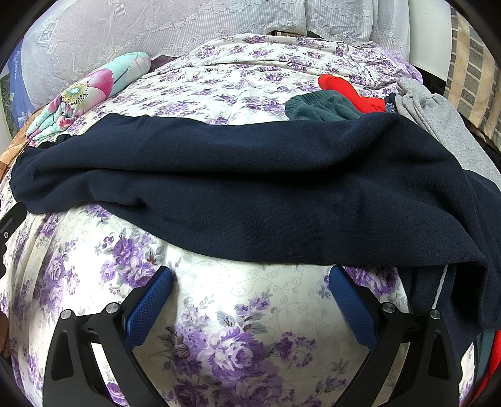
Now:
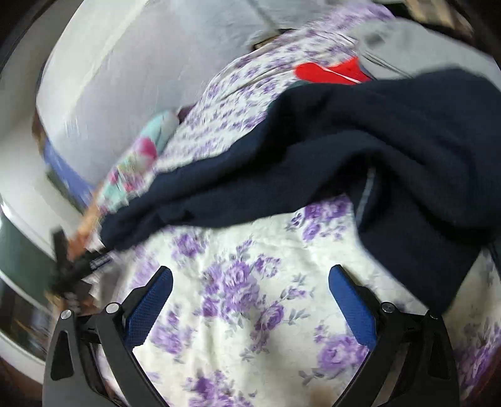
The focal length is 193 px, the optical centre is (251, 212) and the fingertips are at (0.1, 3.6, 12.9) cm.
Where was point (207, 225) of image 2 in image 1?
[167, 238]
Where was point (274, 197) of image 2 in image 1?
[312, 237]
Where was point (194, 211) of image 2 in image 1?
[154, 205]
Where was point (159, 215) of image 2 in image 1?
[89, 183]
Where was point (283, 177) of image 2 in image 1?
[330, 214]
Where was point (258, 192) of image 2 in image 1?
[291, 221]
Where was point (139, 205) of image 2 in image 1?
[69, 156]
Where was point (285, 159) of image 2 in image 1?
[337, 190]
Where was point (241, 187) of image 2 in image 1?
[257, 200]
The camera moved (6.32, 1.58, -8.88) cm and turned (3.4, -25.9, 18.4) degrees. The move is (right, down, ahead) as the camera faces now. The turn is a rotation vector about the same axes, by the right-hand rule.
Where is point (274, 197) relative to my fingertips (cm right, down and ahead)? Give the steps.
Same point in image 1: (312, 237)
Lens distortion: small
With the camera's turn undone = (312, 237) rotated by (-3.4, 25.9, -18.4) degrees = (443, 214)
Disparity in x = 443 − 274 = 169 px
Pixels from centre = 443 − 251 = 192 px
Depth = (focal length × move right − pixels from centre × move ahead) / disparity = (193 × 6.32 − 192 × (-8.88)) / 169 = (1219.76 − (-1704.96)) / 169 = 2924.72 / 169 = 17.3 cm
Right of the camera = (x − centre x) × depth / focal length = (274 − 251) × 17.3 / 193 = 2.1 cm
Down from the camera = (y − centre y) × depth / focal length = (197 − 212) × 17.3 / 193 = -1.3 cm
From the fingertips = (right, down, depth) − fingertips = (2.1, -1.3, 17.3) − (0.1, 3.6, 12.9) = (2.0, -4.9, 4.4) cm
Between the fingers? no
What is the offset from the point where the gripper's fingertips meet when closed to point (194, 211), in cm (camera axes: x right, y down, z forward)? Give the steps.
Same point in image 1: (154, 205)
Lens distortion: small
With the camera's turn undone = (154, 205) rotated by (-3.4, 25.9, -18.4) degrees = (251, 231)
Disparity in x = 251 − 194 = 57 px
Pixels from centre = 251 − 251 = 0 px
Depth = (focal length × move right − pixels from centre × move ahead) / disparity = (193 × 6.32 − 0 × (-8.88)) / 57 = (1219.76 − 0) / 57 = 1219.76 / 57 = 21.4 cm
Right of the camera ≈ -6.6 cm
Down from the camera ≈ -0.2 cm
From the fingertips = (right, down, depth) − fingertips = (-6.6, -0.2, 21.4) − (0.1, 3.6, 12.9) = (-6.7, -3.8, 8.5) cm
Between the fingers? no
